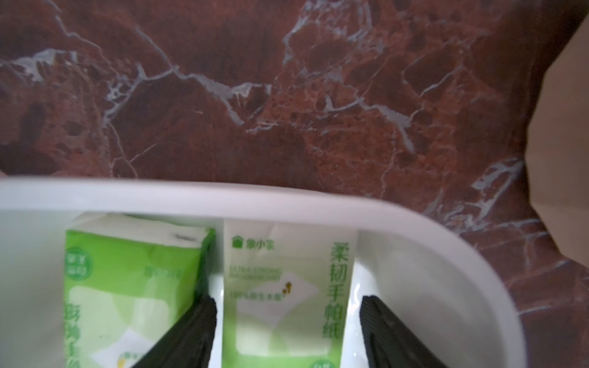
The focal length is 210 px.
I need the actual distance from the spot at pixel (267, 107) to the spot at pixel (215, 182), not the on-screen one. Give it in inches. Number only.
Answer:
1.7
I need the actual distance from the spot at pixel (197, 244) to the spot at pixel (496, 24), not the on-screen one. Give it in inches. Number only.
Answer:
6.5
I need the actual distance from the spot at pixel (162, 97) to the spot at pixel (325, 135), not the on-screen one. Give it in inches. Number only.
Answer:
3.1
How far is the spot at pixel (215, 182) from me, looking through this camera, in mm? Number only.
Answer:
105
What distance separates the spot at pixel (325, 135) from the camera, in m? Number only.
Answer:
0.104
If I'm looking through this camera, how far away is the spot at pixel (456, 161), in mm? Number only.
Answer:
109
